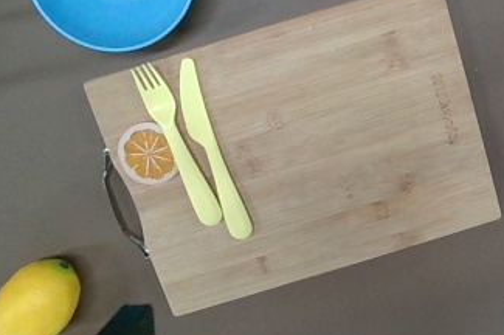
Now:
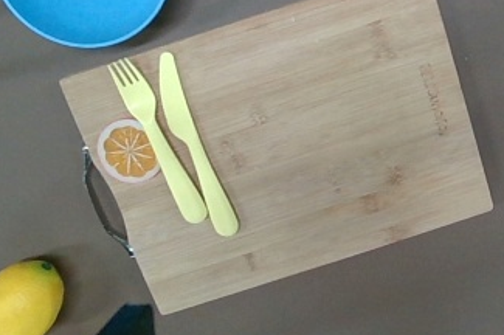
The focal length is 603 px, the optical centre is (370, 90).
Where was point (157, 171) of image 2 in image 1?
[175, 173]
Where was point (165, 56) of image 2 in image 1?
[186, 62]
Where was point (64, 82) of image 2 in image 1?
[88, 85]
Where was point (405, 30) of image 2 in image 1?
[418, 40]
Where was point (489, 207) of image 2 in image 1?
[497, 215]
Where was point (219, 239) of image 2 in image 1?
[233, 242]
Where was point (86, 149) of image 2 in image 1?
[106, 151]
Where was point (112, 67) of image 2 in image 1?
[135, 71]
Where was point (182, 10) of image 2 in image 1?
[204, 17]
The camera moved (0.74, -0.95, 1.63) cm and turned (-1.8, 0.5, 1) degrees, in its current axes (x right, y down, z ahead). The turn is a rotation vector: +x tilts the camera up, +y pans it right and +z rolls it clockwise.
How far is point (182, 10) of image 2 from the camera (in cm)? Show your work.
Match in image 1: (204, 17)
Lens distortion: small
With the camera's turn undone = (204, 17) rotated by (1.8, -0.5, -1) degrees = (196, 0)
Parallax in x = 196 − 182 = 14 px
Pixels from centre = 196 − 370 = -174 px
Depth = (focal length × move right − pixels from centre × move ahead) ÷ parallax = (603 × 0.74 − (-174) × 1.63) ÷ 14 = (446.22 − (-283.62)) ÷ 14 = 729.84 ÷ 14 = 52.1 cm
